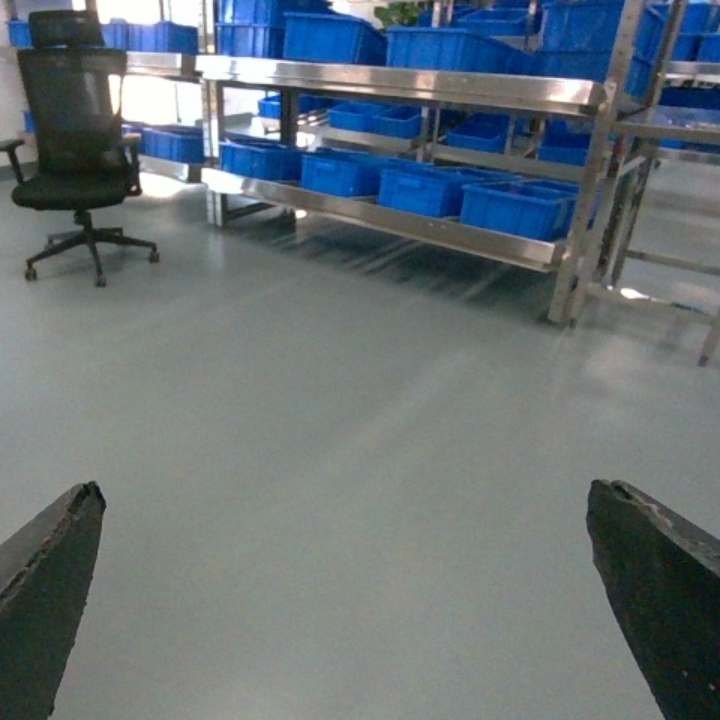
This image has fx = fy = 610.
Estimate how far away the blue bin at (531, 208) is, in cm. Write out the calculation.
Real size ≈ 41.5 cm
Opposite edges: (464, 200), (572, 214)
Apparent size = √((572 - 464)² + (214 - 200)²) = 109 px
Distance from the camera = focal length × real size / apparent size = 610 × 41.5 / 109 = 232.2 cm
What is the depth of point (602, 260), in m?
2.816
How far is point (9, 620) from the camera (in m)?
0.071
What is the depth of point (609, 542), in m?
0.095
